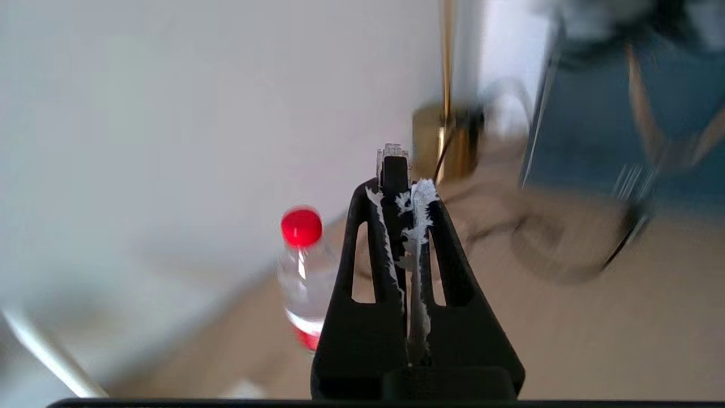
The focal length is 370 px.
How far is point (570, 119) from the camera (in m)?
0.539
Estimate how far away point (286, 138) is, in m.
0.478
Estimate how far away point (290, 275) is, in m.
0.310
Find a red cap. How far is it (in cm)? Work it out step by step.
Pixel: (301, 224)
Edge pixels: (282, 232), (320, 221)
Size in pixels = sqrt((320 - 282)^2 + (232 - 221)^2) = 40 px
Actual size ≈ 3.2 cm
Distance from the camera = focal length * actual size / size in pixels = 370 * 3.2 / 40 = 29.6 cm
